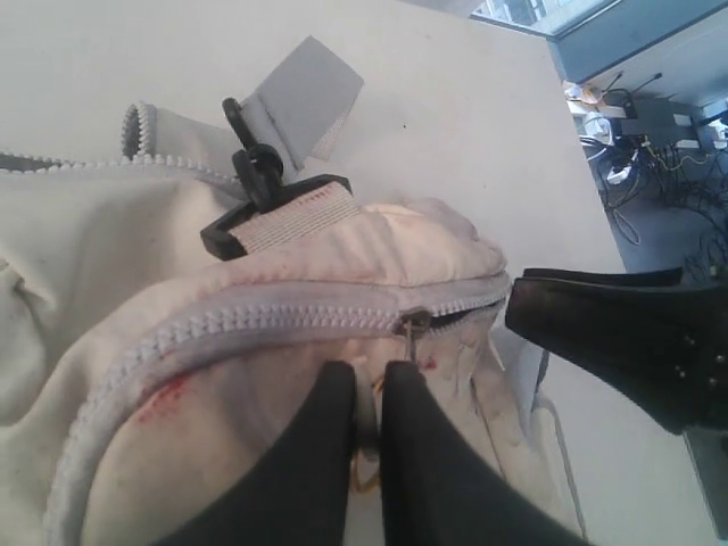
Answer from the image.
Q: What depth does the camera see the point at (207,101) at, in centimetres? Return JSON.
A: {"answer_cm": 33}
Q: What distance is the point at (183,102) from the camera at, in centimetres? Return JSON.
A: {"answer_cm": 32}
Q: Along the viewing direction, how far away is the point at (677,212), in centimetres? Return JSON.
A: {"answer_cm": 290}
